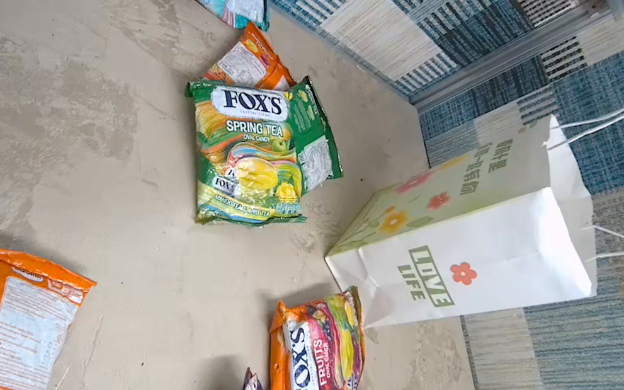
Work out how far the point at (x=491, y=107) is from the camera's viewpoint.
94.4 cm.

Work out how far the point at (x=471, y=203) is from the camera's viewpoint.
45.0 cm.

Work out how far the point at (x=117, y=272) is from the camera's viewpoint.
34.2 cm.

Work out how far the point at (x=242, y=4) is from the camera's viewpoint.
54.0 cm.

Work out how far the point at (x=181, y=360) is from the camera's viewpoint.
36.1 cm.

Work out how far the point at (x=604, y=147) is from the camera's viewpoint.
80.3 cm.

